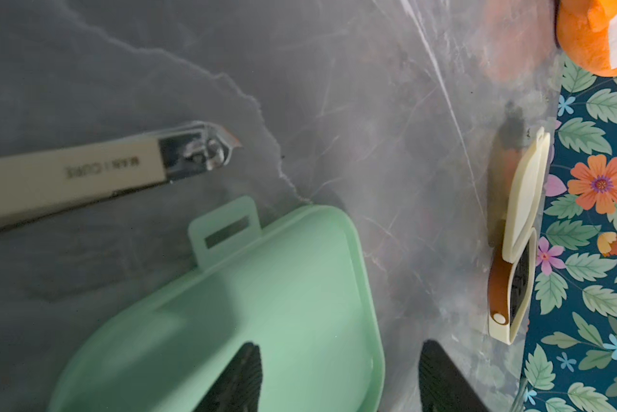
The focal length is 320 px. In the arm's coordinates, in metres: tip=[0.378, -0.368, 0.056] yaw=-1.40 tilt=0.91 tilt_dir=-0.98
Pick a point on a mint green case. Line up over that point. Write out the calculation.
Mint green case: pixel (277, 289)
Spot straight below the gripper: (271, 312)
Error right in the picture ≈ 0.002 m
Error up in the picture ≈ 0.008 m
Picture right, in the arm's axes = (cos(yaw), sin(yaw)) = (cos(-1.40), sin(-1.40)) = (0.170, -0.985)
Picture up, in the arm's axes = (-sin(yaw), cos(yaw)) = (0.985, 0.170)
Move = error right * picture right + error up * picture up = 0.002 * (0.170, -0.985) + 0.008 * (0.985, 0.170) = (0.008, -0.001) m
Goal = tip + move = (0.378, -0.368) + (0.008, -0.001) = (0.386, -0.369) m
Distance to move = sqrt(0.008^2 + (-0.001)^2) = 0.008 m
Lined up before moving (within 0.02 m)? 0.008 < 0.02, so yes
